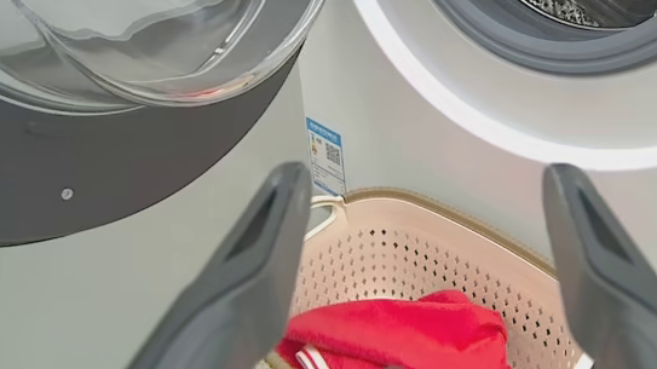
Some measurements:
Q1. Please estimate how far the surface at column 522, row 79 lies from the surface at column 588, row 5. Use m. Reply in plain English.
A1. I'd say 0.317 metres.

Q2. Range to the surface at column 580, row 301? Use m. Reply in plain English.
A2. Approximately 0.085 metres.

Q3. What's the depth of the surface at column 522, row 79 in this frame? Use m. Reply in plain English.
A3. 0.472 metres from the camera.

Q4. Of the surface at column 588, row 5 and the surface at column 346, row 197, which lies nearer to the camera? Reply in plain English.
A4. Going with the surface at column 346, row 197.

